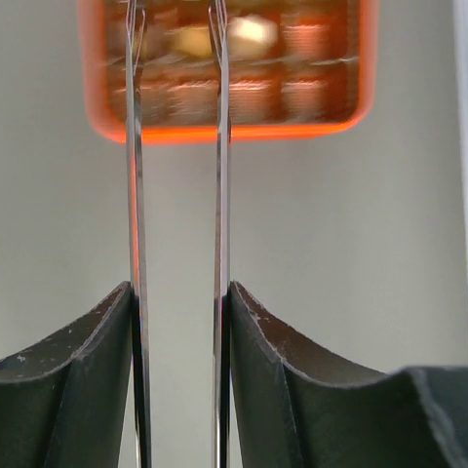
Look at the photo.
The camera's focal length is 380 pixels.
Q1. lateral offset of the orange box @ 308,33 from the gripper fingers? A rough figure will do. Tell me briefly.
A1. Should be 0.09 meters right.

Q2. Teleop check — nudging the hand 0.13 meters forward, would it still be short of the orange box? (yes/no)
A2. yes

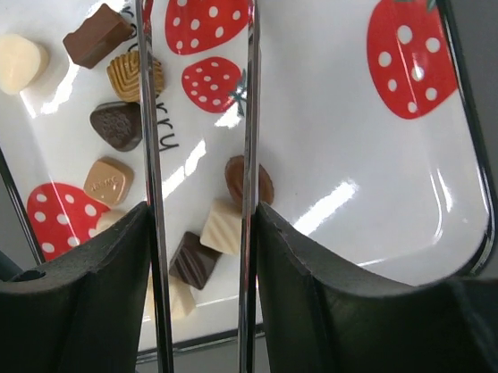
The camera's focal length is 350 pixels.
Q3. lateral offset of the chocolate @ 105,29 from the gripper fingers? A rough figure will do. Tell me briefly.
A3. Should be 0.05 meters left.

Q4. Teleop check — nudging the hand 0.02 meters forward, would it still be short of the white tray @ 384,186? (yes/no)
A4. yes

